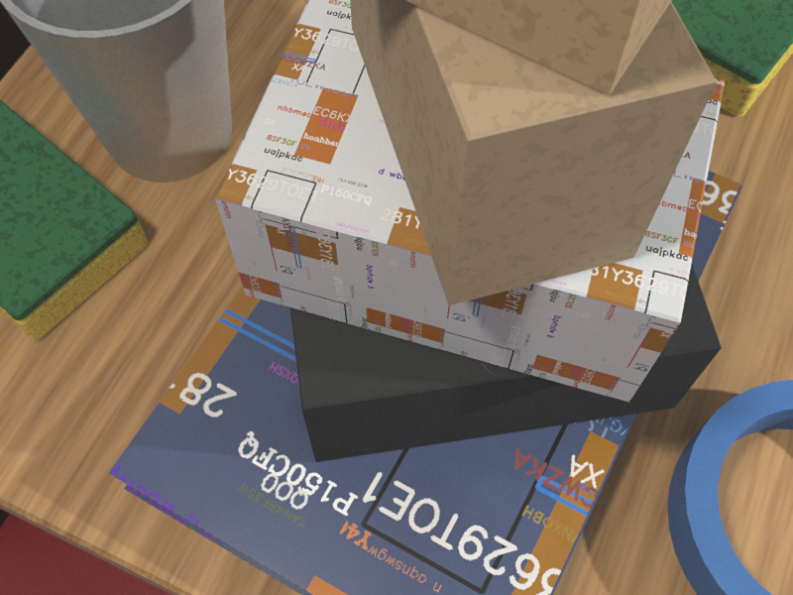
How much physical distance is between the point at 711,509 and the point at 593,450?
45 millimetres

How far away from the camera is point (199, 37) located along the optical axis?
34.3 centimetres

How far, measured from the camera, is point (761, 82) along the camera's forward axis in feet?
1.359

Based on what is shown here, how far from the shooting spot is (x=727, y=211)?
383 millimetres

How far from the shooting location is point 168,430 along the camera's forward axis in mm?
339

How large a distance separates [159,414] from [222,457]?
0.030 metres

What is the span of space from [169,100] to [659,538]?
0.827ft

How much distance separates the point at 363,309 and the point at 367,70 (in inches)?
2.81

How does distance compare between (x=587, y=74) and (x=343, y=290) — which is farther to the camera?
(x=343, y=290)

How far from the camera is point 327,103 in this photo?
0.263 metres

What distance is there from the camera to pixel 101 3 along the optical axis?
1.284ft

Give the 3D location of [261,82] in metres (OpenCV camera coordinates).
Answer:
(-0.065, -0.103, 0.442)

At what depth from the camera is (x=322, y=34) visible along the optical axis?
274mm

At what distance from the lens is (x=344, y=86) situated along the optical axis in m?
0.265

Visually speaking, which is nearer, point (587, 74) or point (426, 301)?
point (587, 74)

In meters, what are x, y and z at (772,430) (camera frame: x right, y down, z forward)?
(0.149, 0.053, 0.363)

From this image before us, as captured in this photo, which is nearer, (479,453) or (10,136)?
(479,453)

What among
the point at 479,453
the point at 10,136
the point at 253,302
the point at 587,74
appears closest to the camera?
the point at 587,74

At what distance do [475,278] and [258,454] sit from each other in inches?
5.75

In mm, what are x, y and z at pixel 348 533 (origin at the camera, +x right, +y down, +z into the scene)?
(-17, 83, 322)

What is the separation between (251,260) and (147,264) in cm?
13.7

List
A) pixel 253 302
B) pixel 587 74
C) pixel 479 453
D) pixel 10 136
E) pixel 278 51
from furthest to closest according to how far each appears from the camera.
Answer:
1. pixel 278 51
2. pixel 10 136
3. pixel 253 302
4. pixel 479 453
5. pixel 587 74

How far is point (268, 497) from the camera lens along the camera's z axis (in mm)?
328
